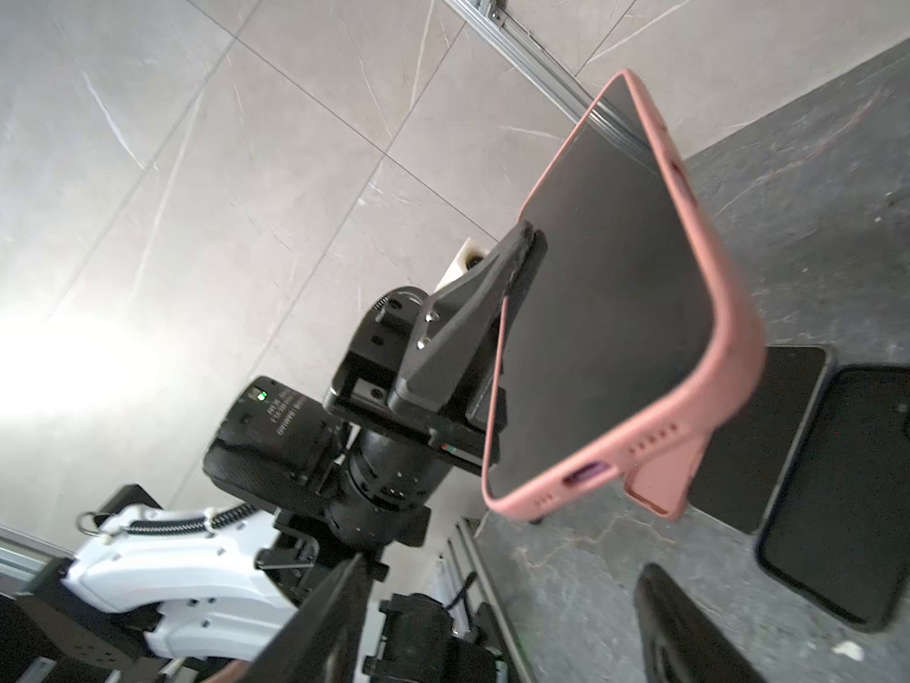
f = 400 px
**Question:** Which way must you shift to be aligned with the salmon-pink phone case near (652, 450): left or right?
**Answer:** Right.

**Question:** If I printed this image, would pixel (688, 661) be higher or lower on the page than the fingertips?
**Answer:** Lower.

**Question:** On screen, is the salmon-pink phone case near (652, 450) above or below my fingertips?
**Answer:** Above.

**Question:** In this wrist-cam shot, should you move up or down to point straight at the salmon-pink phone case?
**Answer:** Up.

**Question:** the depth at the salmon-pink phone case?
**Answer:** Approximately 6.6 centimetres.

